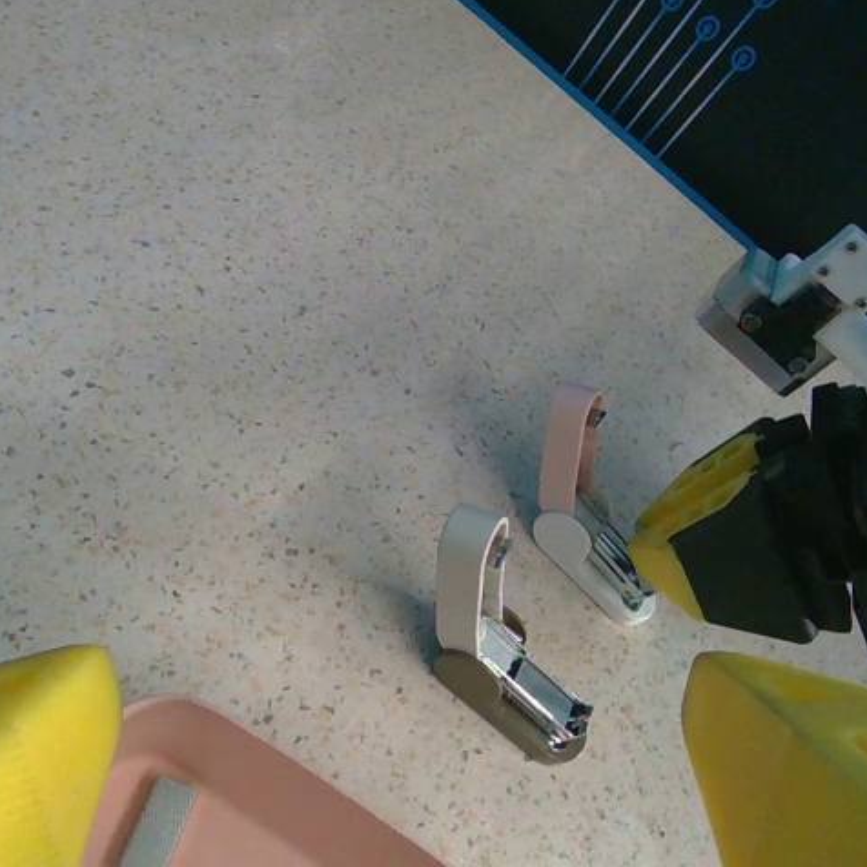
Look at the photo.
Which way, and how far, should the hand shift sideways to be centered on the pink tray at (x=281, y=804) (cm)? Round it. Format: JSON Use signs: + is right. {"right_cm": -3}
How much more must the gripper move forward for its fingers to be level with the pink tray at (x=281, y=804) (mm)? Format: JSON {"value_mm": 58}
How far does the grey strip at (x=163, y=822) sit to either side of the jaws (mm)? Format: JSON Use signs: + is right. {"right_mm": -65}
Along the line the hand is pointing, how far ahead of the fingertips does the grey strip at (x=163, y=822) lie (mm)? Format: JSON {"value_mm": 55}
